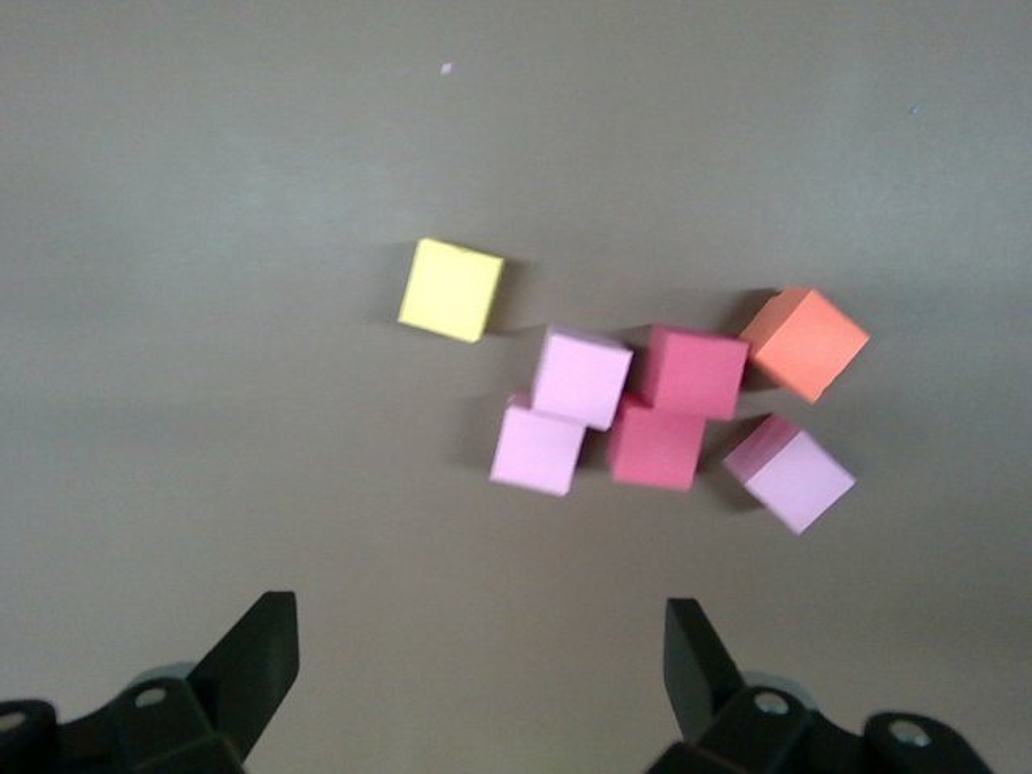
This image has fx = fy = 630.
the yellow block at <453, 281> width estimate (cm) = 6.2
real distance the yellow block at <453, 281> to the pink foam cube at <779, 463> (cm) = 28.4
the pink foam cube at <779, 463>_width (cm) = 8.0
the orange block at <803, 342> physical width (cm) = 7.7
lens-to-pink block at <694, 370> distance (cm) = 46.8
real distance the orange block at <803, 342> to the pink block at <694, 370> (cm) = 8.3
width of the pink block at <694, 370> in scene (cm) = 7.1
